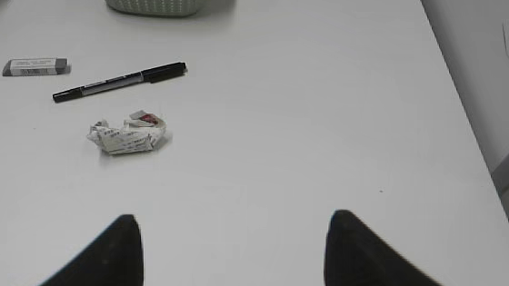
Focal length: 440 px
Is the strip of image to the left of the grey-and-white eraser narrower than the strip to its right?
yes

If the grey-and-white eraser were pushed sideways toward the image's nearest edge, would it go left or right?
left

